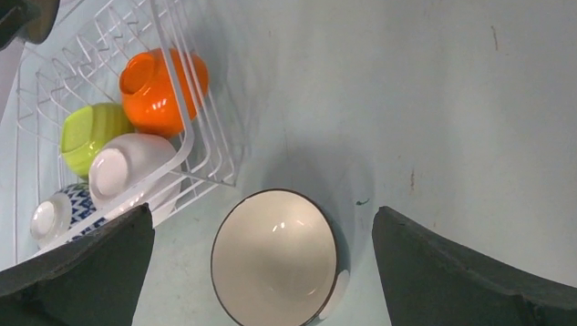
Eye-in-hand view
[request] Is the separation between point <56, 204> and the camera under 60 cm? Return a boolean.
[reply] True
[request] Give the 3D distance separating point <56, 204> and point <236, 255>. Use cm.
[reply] 24.0 cm.
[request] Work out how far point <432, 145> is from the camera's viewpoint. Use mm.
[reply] 339 mm.
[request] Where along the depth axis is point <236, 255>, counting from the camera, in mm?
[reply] 339 mm.
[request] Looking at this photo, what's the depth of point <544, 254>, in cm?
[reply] 27.9 cm.
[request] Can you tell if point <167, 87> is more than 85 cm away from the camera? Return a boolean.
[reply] False
